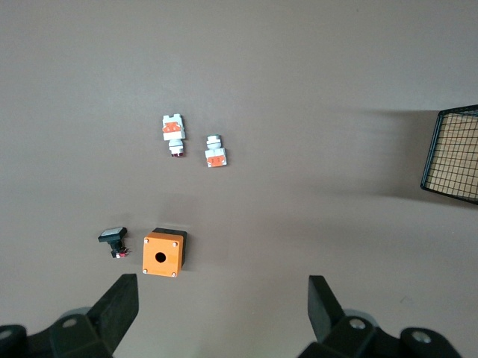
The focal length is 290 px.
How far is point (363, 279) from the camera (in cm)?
62.2
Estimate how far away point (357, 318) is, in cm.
10.9
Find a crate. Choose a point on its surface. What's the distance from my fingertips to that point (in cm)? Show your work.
Where the fingertips would meet: at (223, 291), depth: about 16.4 cm
Crate: at (450, 174), depth: about 54.9 cm
Forward = object depth - fingertip depth = 54.9 - 16.4 = 38.5 cm
Right of the fingertips: about 41.1 cm
Down from the fingertips: about -7.6 cm
Distance = sqrt(forward^2 + right^2 + down^2) = sqrt(38.5^2 + 41.1^2 + (-7.6)^2) = 56.8 cm
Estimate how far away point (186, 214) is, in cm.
62.3
